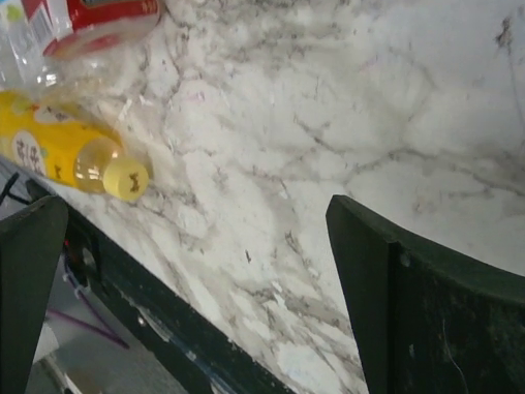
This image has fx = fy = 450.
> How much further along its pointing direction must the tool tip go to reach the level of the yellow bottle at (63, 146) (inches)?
5.8 in
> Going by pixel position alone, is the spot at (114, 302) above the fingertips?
no
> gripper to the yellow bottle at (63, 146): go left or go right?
left
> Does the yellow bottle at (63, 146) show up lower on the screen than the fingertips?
no
